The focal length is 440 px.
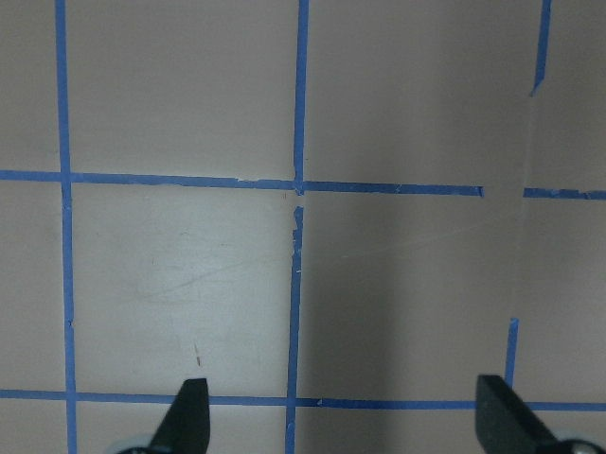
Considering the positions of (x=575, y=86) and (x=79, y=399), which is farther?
(x=79, y=399)

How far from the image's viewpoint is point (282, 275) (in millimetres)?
470

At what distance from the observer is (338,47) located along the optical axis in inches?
17.37

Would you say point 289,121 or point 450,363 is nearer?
point 289,121

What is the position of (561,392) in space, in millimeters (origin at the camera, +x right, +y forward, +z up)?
(288, 493, -185)

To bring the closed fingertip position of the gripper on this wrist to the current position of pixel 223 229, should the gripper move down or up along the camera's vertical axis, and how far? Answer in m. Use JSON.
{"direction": "up", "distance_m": 0.057}

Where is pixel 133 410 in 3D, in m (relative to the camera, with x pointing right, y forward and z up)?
(-0.190, 0.485, -0.202)

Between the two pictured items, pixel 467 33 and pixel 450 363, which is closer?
pixel 467 33

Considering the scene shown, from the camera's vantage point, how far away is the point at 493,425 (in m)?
0.131

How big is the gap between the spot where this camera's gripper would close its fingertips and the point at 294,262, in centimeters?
31.0

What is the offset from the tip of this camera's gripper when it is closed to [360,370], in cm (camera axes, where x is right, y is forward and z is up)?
(4.8, 32.4, -9.9)

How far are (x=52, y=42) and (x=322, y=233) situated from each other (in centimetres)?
33.1

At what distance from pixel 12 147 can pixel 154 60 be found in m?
0.171

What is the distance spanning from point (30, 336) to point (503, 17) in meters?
0.595

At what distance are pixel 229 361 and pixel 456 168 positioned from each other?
31.9cm

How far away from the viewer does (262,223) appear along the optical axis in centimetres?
46.2

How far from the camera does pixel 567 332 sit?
48.4cm

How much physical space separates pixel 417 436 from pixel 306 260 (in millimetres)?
238

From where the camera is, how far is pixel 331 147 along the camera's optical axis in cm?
45.4

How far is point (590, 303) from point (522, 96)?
0.238 m

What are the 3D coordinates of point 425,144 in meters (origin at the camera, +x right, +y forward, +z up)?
(0.124, 0.455, 0.088)

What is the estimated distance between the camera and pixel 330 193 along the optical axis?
0.459m

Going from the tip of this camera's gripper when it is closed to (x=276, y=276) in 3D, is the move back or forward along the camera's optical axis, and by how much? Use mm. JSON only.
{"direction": "forward", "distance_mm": 309}

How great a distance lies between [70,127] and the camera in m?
0.446

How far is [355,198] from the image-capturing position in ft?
1.511
